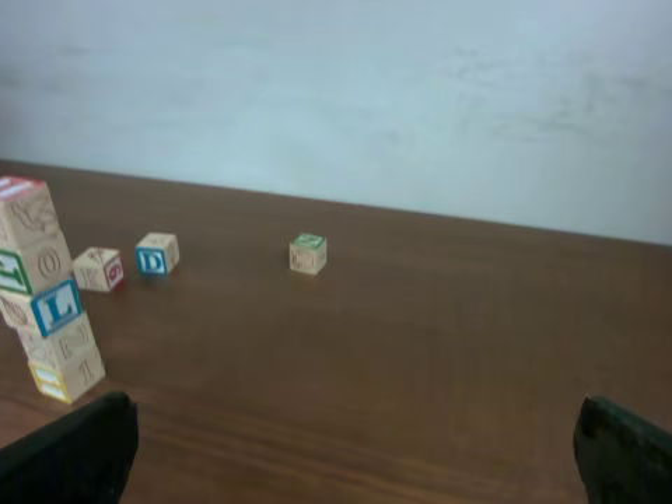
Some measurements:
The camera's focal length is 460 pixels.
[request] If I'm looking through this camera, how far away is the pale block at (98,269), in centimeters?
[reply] 42.0
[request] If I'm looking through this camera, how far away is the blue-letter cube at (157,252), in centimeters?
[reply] 45.2
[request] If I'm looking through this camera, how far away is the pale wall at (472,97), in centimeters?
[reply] 54.0
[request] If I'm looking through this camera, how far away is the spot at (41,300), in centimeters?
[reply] 27.9
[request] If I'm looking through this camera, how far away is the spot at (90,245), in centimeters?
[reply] 51.5
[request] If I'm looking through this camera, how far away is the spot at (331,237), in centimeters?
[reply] 55.3
